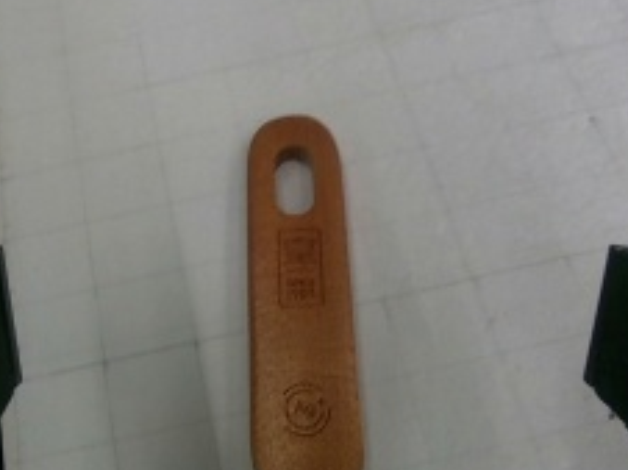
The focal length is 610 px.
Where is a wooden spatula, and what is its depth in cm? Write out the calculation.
Pixel: (307, 424)
Edge pixels: (251, 347), (354, 347)
Apparent size = 354 - 251 = 103 px
Physical size ≈ 2.3 cm
Distance from the camera = focal length × physical size / apparent size = 610 × 2.3 / 103 = 13.6 cm
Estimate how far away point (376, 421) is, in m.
0.139
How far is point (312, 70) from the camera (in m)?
0.175
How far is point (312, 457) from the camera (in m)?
0.129
